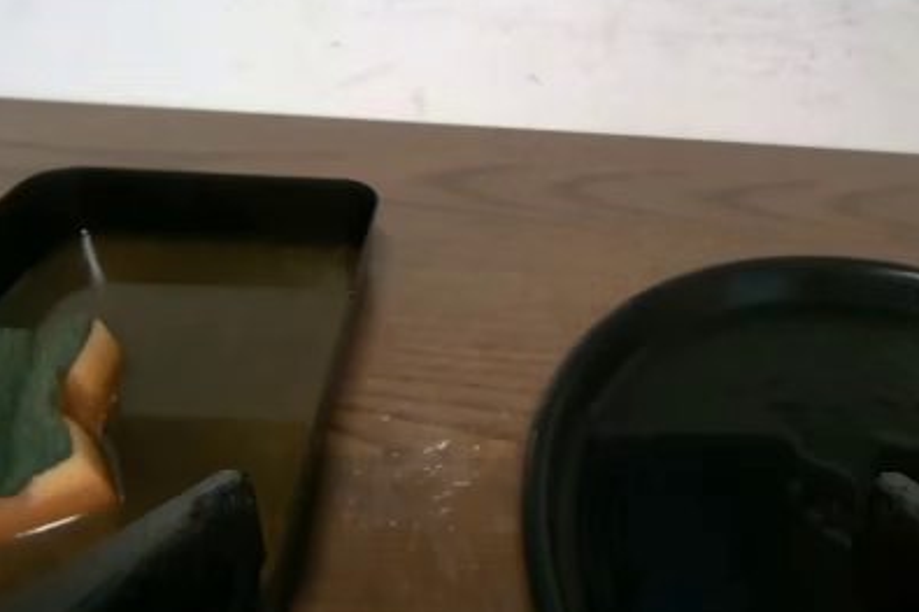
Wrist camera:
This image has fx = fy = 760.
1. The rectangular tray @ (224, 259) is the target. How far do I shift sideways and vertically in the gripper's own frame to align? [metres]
0.185 metres left; 0.117 metres down.
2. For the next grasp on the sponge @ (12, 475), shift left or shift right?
Left.
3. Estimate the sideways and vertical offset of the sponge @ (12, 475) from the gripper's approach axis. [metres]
0.186 metres left; 0.110 metres down.
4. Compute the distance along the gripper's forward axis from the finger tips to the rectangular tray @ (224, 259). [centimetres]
Approx. 29.8 centimetres.
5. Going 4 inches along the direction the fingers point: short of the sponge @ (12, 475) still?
Yes.
